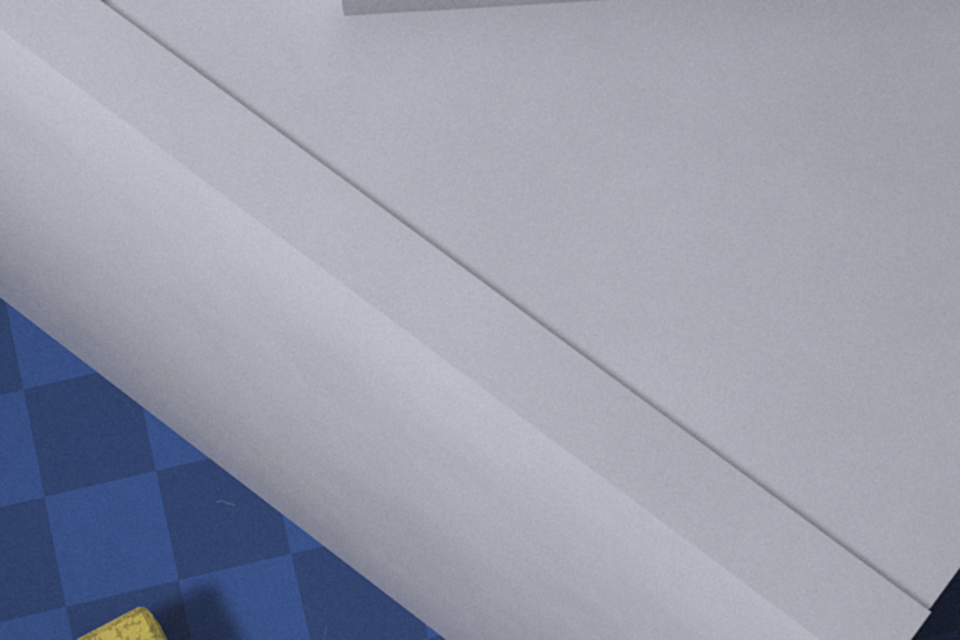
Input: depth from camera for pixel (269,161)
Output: ~18.0 in
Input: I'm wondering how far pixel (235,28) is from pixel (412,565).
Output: ~10.1 in
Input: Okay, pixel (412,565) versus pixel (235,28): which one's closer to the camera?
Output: pixel (235,28)
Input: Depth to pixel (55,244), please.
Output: ~25.1 in
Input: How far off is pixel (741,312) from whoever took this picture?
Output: ~17.7 in
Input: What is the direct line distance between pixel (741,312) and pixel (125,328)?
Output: ~10.4 in
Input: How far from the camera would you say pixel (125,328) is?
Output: ~26.7 in
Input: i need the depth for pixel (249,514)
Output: ~31.1 in
